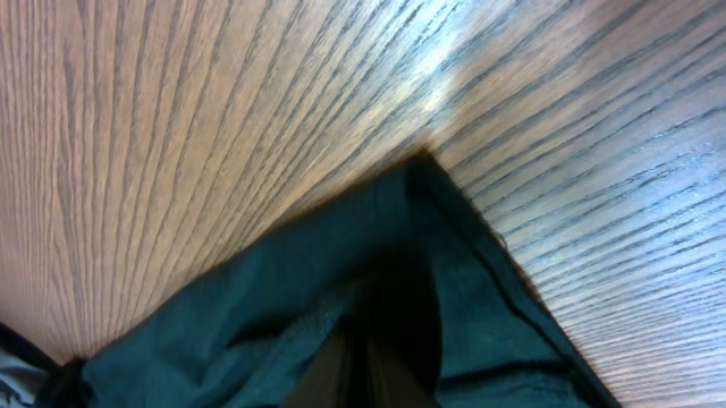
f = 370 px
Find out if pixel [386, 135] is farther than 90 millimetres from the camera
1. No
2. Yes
2

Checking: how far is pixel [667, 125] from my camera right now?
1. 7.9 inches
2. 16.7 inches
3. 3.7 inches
3

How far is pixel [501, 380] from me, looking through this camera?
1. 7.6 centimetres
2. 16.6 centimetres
2

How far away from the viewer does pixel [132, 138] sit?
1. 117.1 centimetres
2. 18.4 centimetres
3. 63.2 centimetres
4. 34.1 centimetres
2

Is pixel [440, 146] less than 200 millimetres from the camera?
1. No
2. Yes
2

